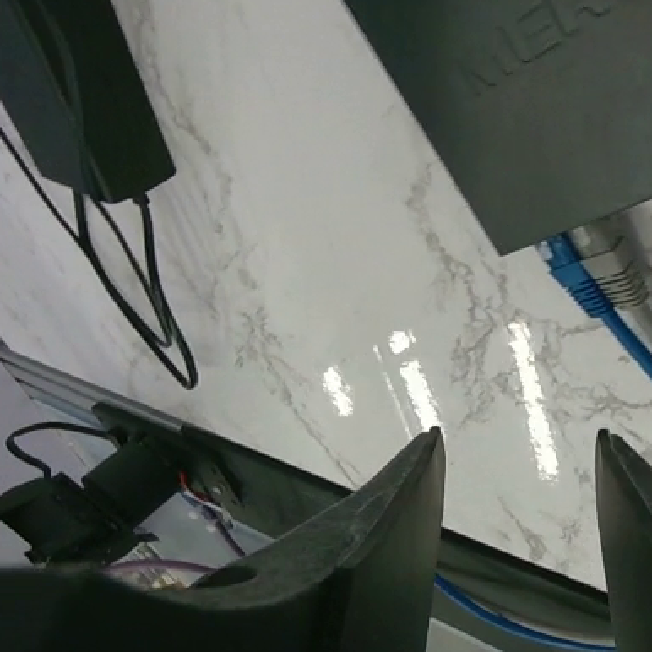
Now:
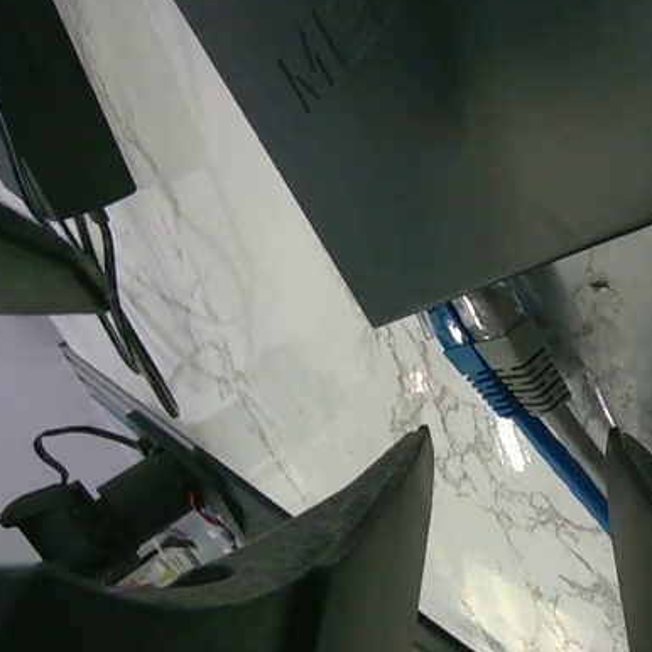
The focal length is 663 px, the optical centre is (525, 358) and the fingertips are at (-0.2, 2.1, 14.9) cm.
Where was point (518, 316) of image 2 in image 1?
[617, 237]
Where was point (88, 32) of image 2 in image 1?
[153, 29]
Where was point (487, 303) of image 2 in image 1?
[597, 228]
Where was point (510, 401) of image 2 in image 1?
[604, 302]
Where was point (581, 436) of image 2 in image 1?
out of view
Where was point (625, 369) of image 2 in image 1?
out of view
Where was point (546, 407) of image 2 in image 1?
[636, 303]
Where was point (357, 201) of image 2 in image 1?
[509, 160]
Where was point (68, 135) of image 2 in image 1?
[123, 125]
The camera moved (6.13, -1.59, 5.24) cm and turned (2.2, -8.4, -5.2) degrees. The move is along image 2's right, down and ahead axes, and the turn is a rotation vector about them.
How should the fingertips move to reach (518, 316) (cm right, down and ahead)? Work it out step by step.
Match in image 1: (617, 237)
Lens distortion: small
With the camera's turn undone = (617, 237) rotated by (-2.2, 8.4, 5.2) degrees = (728, 273)
Parallax in x = 728 - 518 = 210 px
Pixels from centre = 728 - 525 = 203 px
Depth = (focal length × move right - pixels from centre × move ahead) / parallax = (663 × 6.13 - 203 × 5.24) / 210 = (4064.19 - 1063.72) / 210 = 3000.47 / 210 = 14.3 cm
Right of the camera = (x - centre x) × depth / focal length = (518 - 525) × 14.3 / 663 = -0.2 cm
Down from the camera = (y - centre y) × depth / focal length = (316 - 358) × 14.3 / 663 = -0.9 cm
From the fingertips = (right, down, depth) - fingertips = (-0.2, -0.9, 14.3) - (-0.2, 2.1, 14.9) = (0.0, -3.0, -0.6) cm
If I closed now, would that point be between the fingertips? no
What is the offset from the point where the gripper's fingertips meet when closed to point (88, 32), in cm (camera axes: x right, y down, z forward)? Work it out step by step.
Match in image 1: (153, 29)
Lens distortion: small
With the camera's turn undone = (153, 29) rotated by (-2.2, 8.4, 5.2) degrees = (304, 54)
Parallax in x = 304 - 88 = 216 px
Pixels from centre = 304 - 525 = -221 px
Depth = (focal length × move right - pixels from centre × move ahead) / parallax = (663 × 6.13 - (-221) × 5.24) / 216 = (4064.19 - (-1158.04)) / 216 = 5222.23 / 216 = 24.2 cm
Right of the camera ≈ -16.2 cm
Down from the camera ≈ -12.0 cm
From the fingertips = (right, down, depth) - fingertips = (-16.2, -12.0, 24.2) - (-0.2, 2.1, 14.9) = (-16.0, -14.1, 9.3) cm
If I closed now, would that point be between the fingertips? no
